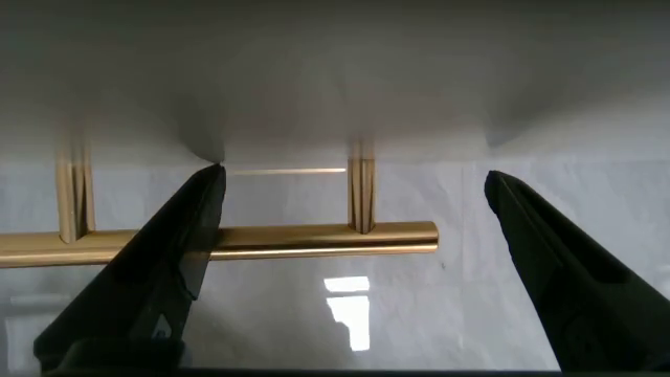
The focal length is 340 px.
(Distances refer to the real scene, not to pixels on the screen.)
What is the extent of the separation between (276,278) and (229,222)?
113mm

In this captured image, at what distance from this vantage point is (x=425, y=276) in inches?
21.69

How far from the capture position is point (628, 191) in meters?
0.574

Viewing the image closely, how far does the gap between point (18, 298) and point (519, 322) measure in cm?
78.6

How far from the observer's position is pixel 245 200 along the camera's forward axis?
524 millimetres

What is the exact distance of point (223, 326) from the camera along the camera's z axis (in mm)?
539

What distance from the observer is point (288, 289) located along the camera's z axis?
0.540 metres

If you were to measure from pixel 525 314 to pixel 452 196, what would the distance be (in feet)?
0.771

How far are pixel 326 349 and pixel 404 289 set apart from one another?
0.158 meters

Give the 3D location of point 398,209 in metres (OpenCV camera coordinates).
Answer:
(0.102, 0.032, 0.542)

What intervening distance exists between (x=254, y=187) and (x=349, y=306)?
9.40 inches

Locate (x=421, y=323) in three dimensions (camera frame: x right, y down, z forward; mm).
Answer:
(142, 216, 555)

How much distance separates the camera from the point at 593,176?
22.33 inches

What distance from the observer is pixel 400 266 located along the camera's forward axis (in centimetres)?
54.8

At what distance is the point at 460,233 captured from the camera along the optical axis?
1.807 feet

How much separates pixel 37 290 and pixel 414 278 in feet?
1.891

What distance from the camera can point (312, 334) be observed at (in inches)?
21.51

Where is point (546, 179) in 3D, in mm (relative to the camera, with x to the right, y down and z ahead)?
(350, -17, 559)
